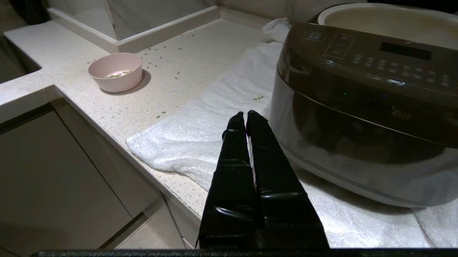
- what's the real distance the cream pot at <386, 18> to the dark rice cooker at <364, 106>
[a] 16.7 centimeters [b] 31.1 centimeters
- b
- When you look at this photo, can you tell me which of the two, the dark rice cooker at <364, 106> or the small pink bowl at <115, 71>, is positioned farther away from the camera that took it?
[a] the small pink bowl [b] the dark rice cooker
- a
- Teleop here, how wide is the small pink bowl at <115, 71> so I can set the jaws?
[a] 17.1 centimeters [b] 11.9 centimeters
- b
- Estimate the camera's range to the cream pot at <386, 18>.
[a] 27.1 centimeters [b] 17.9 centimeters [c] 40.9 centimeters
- c
